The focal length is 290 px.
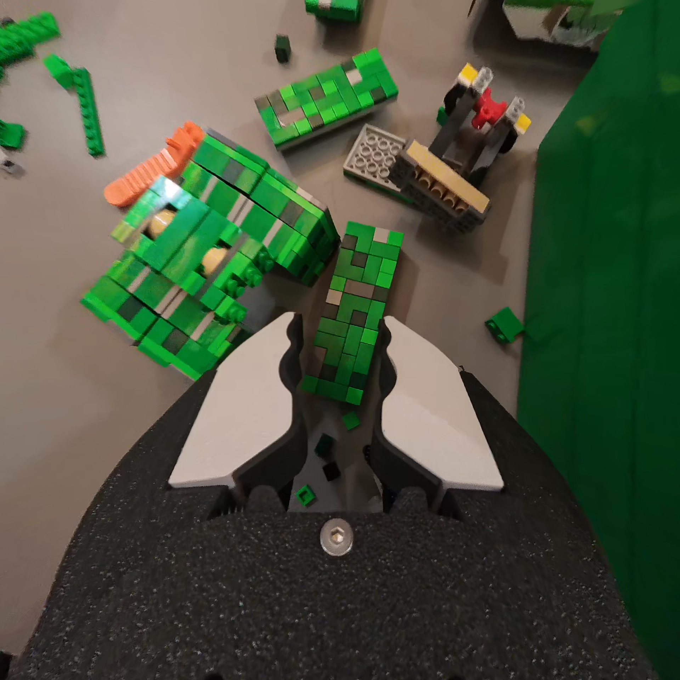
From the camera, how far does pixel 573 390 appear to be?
0.111m

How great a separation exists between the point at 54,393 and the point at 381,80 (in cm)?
27.0

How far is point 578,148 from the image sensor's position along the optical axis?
0.431 feet

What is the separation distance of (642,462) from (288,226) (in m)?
0.142

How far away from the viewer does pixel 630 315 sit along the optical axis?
0.291ft

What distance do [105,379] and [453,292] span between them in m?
0.214

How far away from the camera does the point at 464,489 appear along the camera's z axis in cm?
6.1

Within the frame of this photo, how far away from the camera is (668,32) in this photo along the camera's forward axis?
0.296 feet

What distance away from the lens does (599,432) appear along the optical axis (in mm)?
95

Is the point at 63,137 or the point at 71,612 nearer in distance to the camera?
the point at 71,612

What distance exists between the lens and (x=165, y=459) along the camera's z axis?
6.5 centimetres

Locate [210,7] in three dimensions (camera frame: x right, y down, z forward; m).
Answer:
(-0.090, -0.231, 0.199)

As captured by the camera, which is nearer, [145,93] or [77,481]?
[77,481]

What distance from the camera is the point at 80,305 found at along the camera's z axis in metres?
0.176

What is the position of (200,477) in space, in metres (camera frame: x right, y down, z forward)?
(-0.030, 0.030, 0.062)

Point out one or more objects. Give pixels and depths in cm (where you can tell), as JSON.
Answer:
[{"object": "tall green wall", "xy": [607, 294], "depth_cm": 10.0}, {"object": "orange brick separator", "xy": [147, 176]}, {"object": "long green mosaic panel", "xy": [362, 279], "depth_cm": 15.4}, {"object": "large green block build", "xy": [220, 265], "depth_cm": 11.0}]

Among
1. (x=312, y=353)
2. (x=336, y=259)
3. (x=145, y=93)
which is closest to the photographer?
(x=312, y=353)

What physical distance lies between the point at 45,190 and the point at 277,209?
0.181 metres
